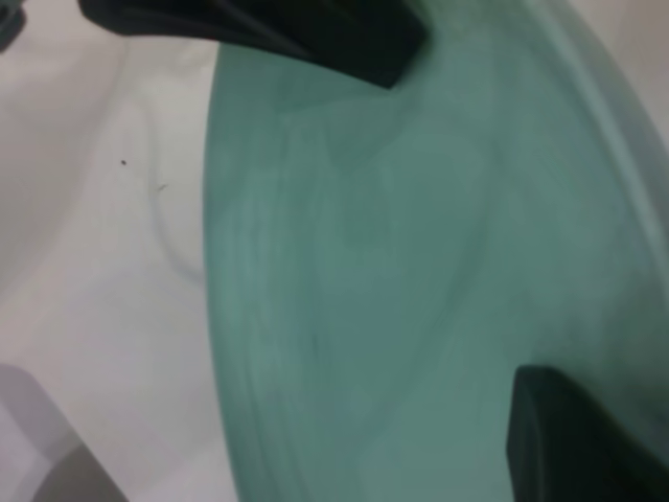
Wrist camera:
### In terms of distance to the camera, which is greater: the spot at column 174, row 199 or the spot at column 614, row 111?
spot at column 174, row 199

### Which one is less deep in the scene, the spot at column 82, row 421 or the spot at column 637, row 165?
spot at column 637, row 165

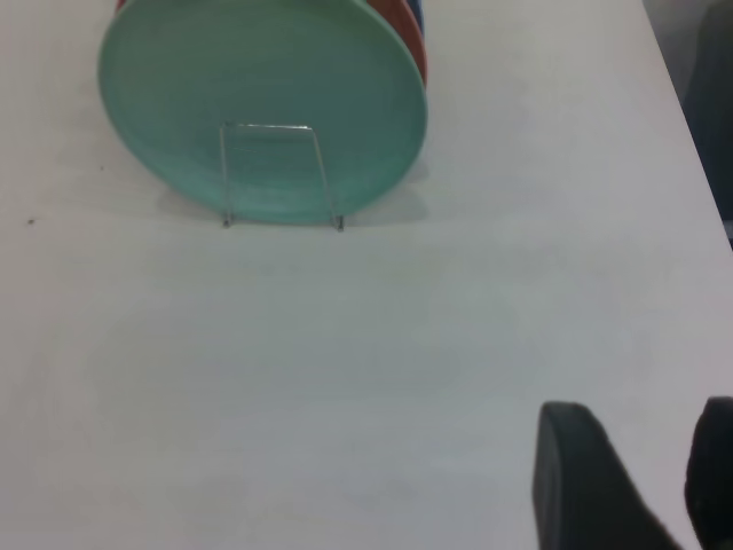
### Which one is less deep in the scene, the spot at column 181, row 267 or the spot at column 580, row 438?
spot at column 580, row 438

